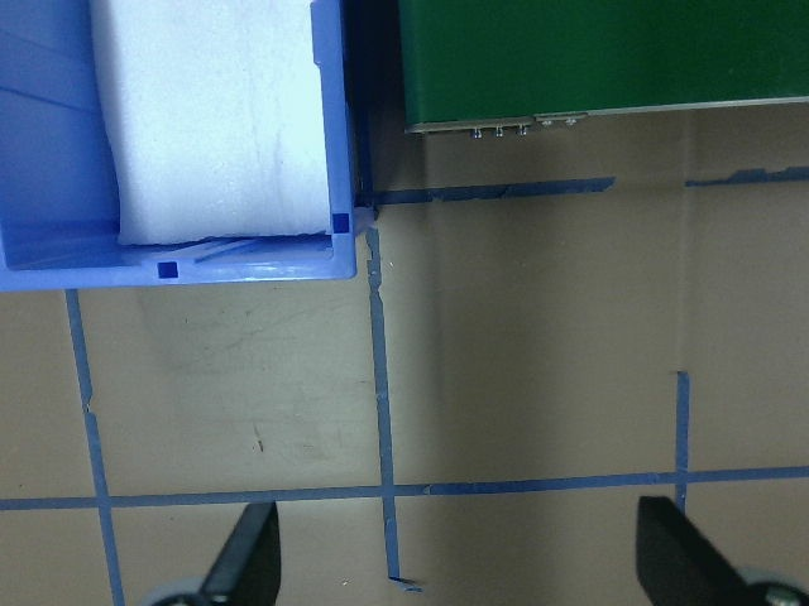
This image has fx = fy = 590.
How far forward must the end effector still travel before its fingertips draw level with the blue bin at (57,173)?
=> Around 8.5 in to go.
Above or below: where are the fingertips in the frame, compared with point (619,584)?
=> In the frame, the fingertips are above point (619,584).
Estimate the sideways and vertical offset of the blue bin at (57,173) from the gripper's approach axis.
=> Move 9.1 in to the left and 4.6 in up.
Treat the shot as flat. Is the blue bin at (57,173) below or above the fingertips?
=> In the shot, the blue bin at (57,173) is above the fingertips.
